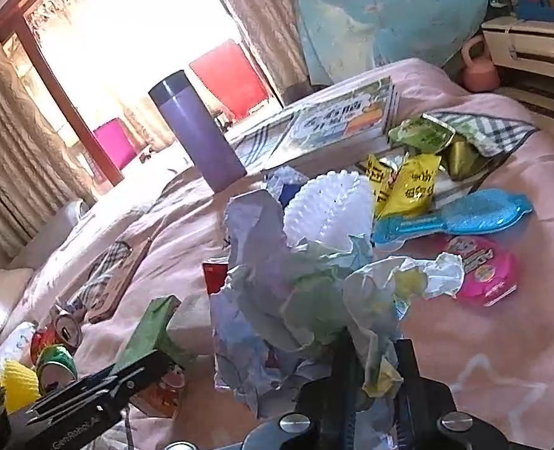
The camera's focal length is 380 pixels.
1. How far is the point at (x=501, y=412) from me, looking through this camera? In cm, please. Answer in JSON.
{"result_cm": 13.0}
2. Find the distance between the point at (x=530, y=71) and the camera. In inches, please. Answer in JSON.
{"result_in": 46.5}
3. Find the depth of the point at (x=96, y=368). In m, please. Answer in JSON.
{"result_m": 0.410}
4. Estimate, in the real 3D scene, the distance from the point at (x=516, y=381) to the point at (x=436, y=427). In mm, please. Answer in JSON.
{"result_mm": 107}
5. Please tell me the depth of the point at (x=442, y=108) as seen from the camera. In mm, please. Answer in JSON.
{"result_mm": 405}
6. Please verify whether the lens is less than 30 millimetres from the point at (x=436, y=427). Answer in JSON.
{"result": false}
